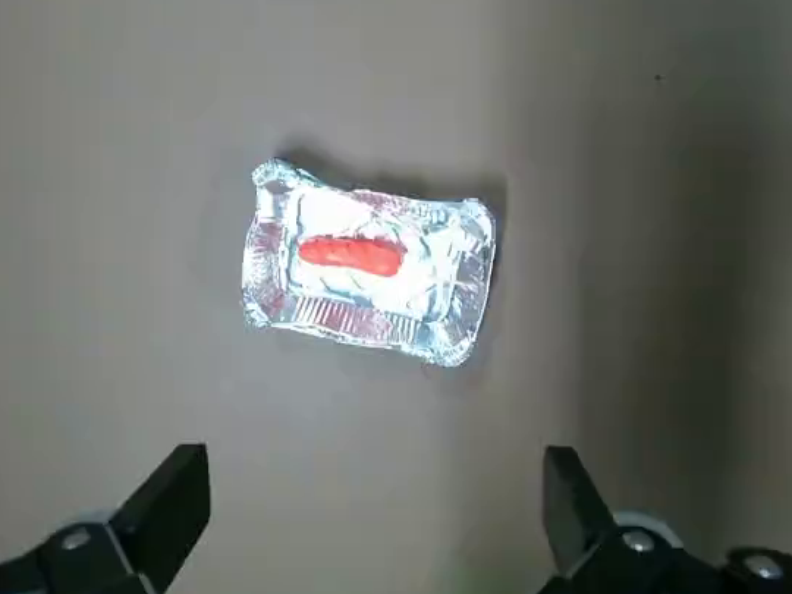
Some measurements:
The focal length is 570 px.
Question: Relative to the gripper, is the red-orange sausage at (373, 255) on the left?
Answer: yes

Question: Check the distance from my fingertips to the wrinkly aluminum foil pan at (423, 313). Give it in millimeters.
Answer: 393

Question: Estimate how much forward motion is left before the fingertips come level with the red-orange sausage at (373, 255). Give it in millimeters.
Answer: 378

